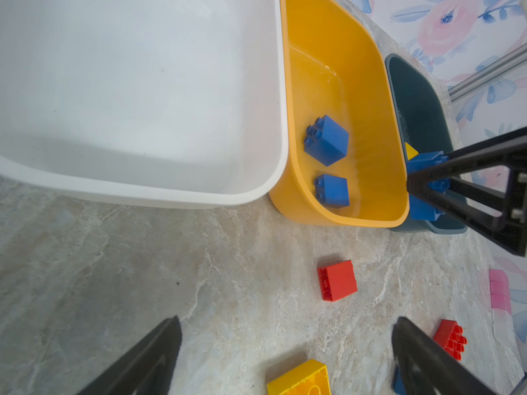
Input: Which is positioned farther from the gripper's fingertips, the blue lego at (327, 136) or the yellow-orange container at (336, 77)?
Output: The yellow-orange container
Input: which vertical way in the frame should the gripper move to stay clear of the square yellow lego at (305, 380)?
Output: Up
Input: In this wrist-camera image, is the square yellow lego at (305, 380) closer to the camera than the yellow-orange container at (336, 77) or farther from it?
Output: Closer
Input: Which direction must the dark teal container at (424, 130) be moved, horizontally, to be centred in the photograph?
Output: Left
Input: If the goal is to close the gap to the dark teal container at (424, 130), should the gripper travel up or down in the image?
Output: Up
